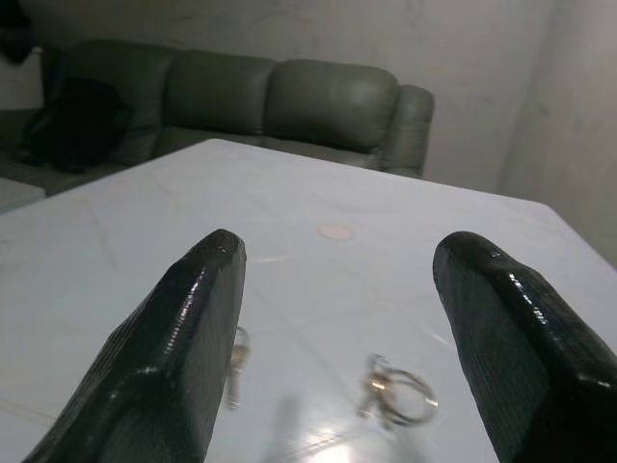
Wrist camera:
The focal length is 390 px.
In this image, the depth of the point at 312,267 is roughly 421 millimetres.
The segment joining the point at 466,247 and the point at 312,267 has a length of 335 millimetres.
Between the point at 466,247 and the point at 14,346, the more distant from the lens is the point at 14,346.
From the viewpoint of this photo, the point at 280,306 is 349 millimetres away.
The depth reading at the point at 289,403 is 253 millimetres.
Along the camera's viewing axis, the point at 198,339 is 64 millimetres out.
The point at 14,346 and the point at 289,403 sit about 194 millimetres from each other.
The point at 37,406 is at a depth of 230 millimetres.
